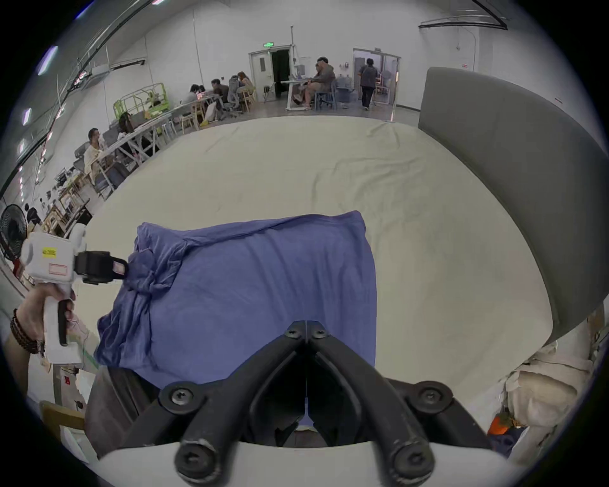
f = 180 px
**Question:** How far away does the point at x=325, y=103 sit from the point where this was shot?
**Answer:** The point at x=325, y=103 has a depth from the camera of 364.2 cm.

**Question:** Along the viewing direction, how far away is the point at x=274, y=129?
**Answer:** The point at x=274, y=129 sits 83.4 cm from the camera.

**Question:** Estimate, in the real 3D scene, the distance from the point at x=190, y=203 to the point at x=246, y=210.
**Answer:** The actual distance between the point at x=190, y=203 and the point at x=246, y=210 is close to 20.3 cm.

